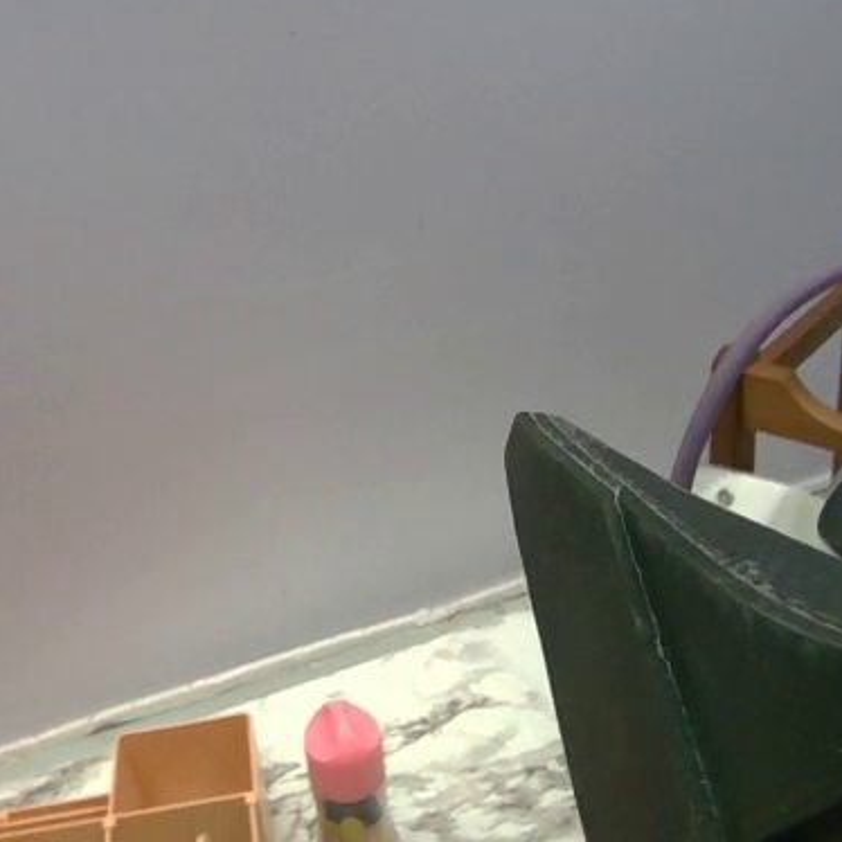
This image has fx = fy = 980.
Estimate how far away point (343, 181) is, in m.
0.639
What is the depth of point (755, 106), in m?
0.714
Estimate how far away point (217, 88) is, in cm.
59.4
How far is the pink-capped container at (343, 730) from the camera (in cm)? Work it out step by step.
Real size ≈ 3.8 cm
Opposite edges: (311, 779), (382, 768)
Size in pixels = sqrt((382 - 311)^2 + (779 - 768)^2) = 72 px
Distance from the camera = focal length * real size / size in pixels = 980 * 3.8 / 72 = 51.7 cm
